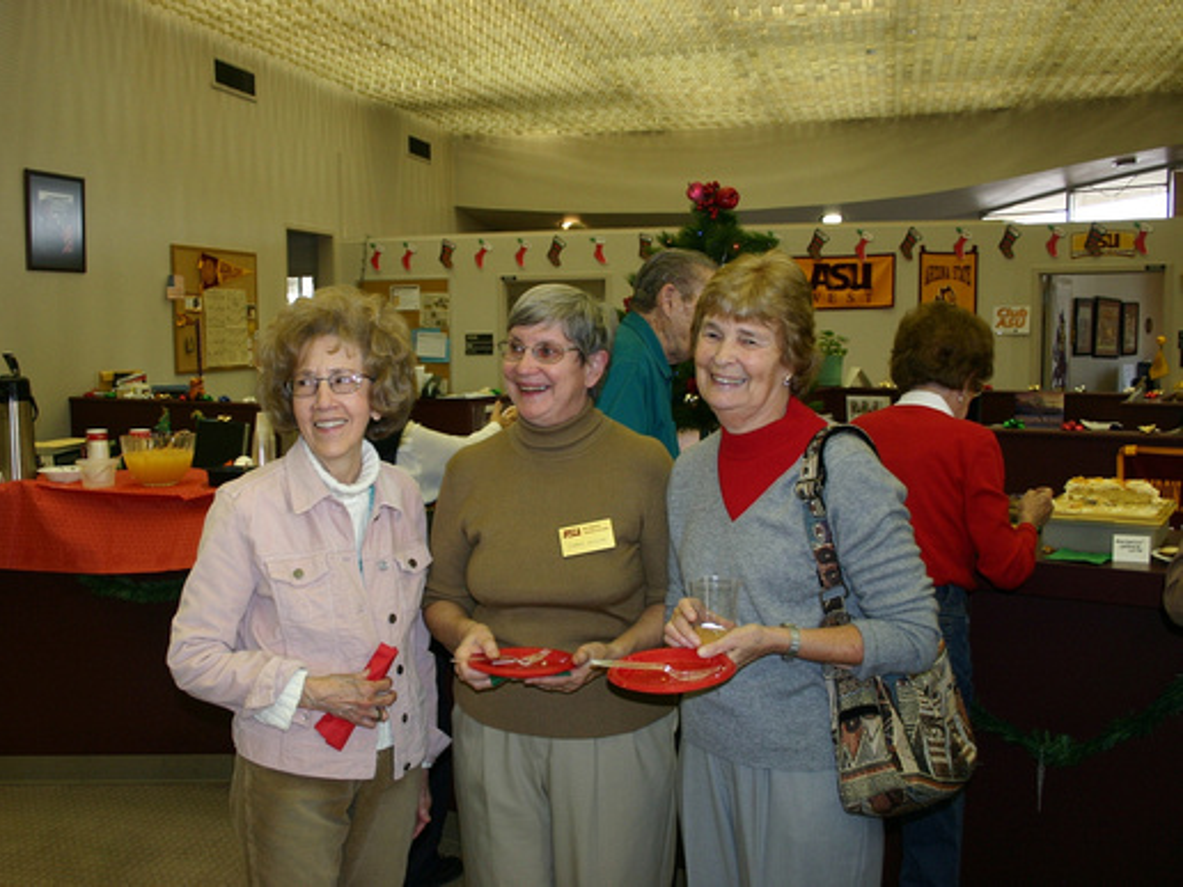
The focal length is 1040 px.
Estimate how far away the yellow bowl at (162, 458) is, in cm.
337.1
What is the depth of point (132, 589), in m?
3.52
